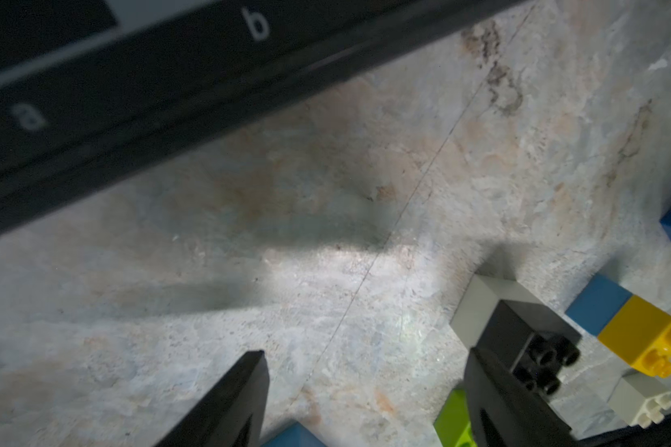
1. After a vertical flip of this frame, where would the yellow brick at [644, 334] appear: left or right?
right
2. In the camera view, which side of the yellow brick at [644, 334], left or right, faces away from the gripper?
right
3. Between saying the blue lego brick at [603, 297] is on the photo's right and saying it is on the photo's left, which is accurate, the first or the second?
the first
